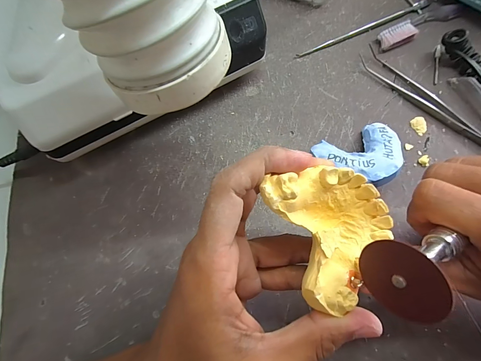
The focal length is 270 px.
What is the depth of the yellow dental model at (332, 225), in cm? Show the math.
Opposite edges: (283, 173), (343, 316)
Physical size ≈ 7.2 cm
Size in pixels = √((343 - 283)² + (316 - 173)²) = 155 px
Depth = focal length × physical size / size in pixels = 270 × 7.2 / 155 = 12.5 cm
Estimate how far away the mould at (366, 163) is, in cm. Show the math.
Opposite edges: (322, 140), (395, 176)
Physical size ≈ 6.6 cm
Size in pixels = √((395 - 322)² + (176 - 140)²) = 81 px
Depth = focal length × physical size / size in pixels = 270 × 6.6 / 81 = 22.0 cm
